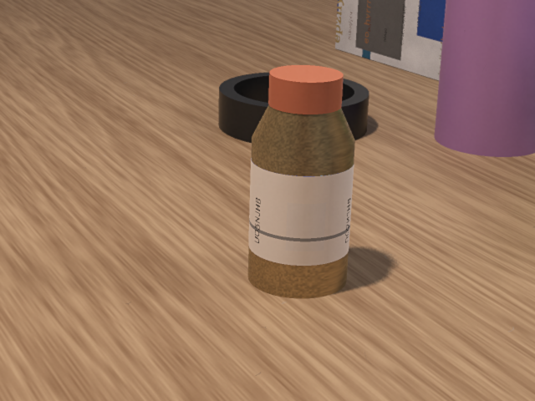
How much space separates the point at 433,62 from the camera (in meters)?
0.82

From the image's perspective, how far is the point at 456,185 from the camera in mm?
597

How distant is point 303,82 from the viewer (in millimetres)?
430

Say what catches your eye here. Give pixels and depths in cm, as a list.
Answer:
- bottle (301,185): 43.8 cm

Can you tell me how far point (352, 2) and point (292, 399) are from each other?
561 mm

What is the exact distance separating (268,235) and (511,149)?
0.25m

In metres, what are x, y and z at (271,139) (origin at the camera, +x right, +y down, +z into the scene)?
(0.002, -0.025, 0.439)

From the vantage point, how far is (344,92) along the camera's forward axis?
70.7 cm

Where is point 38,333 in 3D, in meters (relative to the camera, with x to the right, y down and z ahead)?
(-0.088, 0.051, 0.418)

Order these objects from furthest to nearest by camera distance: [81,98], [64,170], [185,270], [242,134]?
[81,98] → [242,134] → [64,170] → [185,270]

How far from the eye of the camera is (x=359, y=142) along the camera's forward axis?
2.190 feet

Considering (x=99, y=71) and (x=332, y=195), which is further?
(x=99, y=71)

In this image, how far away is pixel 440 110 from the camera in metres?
0.67

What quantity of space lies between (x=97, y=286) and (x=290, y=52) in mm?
477

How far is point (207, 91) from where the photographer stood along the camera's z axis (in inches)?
30.38

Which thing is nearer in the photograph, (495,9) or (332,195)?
(332,195)

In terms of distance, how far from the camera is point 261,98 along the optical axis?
0.72 meters

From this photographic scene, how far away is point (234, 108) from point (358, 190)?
4.49 inches
